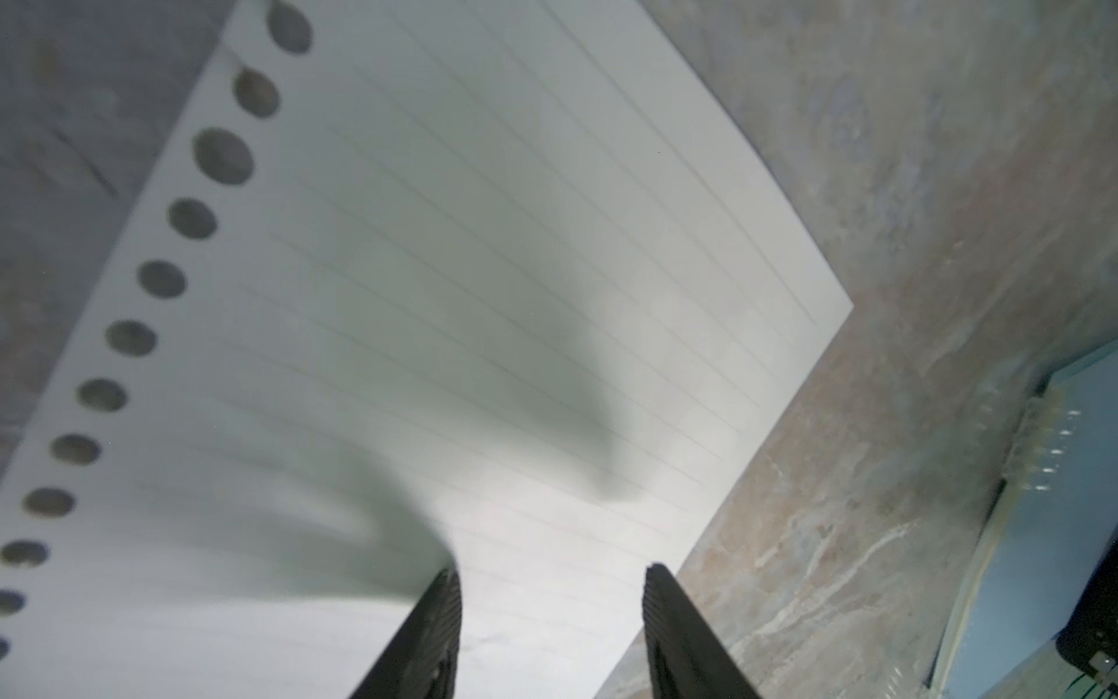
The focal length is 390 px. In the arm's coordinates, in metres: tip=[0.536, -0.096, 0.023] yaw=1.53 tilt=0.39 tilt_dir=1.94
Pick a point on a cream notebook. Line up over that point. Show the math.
Cream notebook: pixel (467, 309)
Where the gripper would land: (534, 531)
Error right in the image ≈ -0.014 m
Error up in the image ≈ 0.060 m
Image right, in the arm's axes = (cos(yaw), sin(yaw)) = (cos(1.53), sin(1.53)) = (0.041, 0.999)
Image up, in the arm's axes = (-sin(yaw), cos(yaw)) = (-0.999, 0.041)
Move = error right * image right + error up * image up = -0.014 * (0.041, 0.999) + 0.060 * (-0.999, 0.041) = (-0.061, -0.012) m
Goal = tip + move = (0.536, -0.096) + (-0.061, -0.012) = (0.475, -0.108) m
Distance to move = sqrt((-0.061)^2 + (-0.012)^2) = 0.062 m
Lined up before the move (within 0.02 m)? 0.062 >= 0.02, so no
